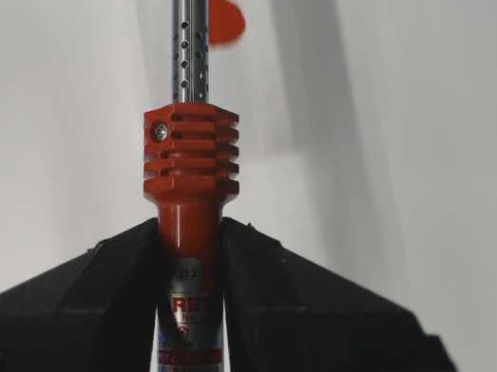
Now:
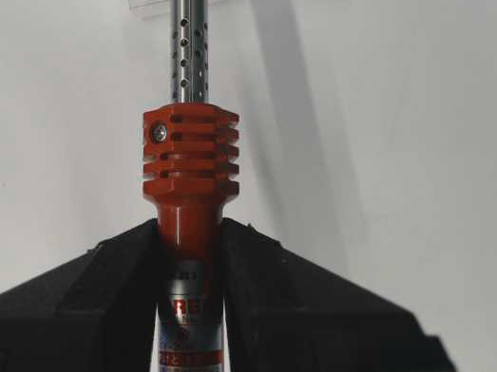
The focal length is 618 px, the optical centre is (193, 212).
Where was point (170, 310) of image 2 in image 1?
moved
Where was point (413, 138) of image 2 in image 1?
[417, 283]
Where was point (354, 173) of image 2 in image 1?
hidden
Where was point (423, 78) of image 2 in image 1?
[427, 232]
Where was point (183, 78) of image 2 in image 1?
moved
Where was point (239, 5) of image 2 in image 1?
[272, 158]
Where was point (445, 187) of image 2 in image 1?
[443, 327]
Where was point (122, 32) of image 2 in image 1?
hidden
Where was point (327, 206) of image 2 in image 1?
hidden
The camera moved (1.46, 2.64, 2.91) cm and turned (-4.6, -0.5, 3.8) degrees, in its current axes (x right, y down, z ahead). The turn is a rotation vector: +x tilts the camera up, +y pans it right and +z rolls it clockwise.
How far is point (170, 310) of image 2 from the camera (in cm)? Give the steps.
Match in image 1: it moved, so can't triangulate
Estimated depth ~ 14.4 cm
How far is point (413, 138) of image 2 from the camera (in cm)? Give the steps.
Match in image 1: (417, 283)
Lens distortion: small
With the camera's turn undone = (417, 283) rotated by (4.6, 0.5, -3.8) degrees = (425, 218)
Shift in y = 218 - 138 = 80 px
Pixels from centre = 218 - 212 = 6 px
Depth = (focal length * move down - pixels from centre * move ahead) / shift = (618 * 2.64 - 6 * 2.91) / 80 = (1631.52 - 17.46) / 80 = 1614.06 / 80 = 20.2 cm
